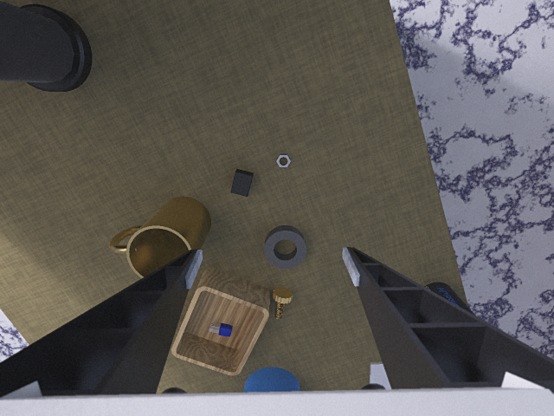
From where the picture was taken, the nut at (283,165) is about 42.6 cm away.
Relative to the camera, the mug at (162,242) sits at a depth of 44.0 cm.
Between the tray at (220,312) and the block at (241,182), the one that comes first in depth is the block.
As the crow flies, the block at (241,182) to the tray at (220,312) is 21.3 cm.
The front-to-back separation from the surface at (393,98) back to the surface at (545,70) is 55.5 cm.
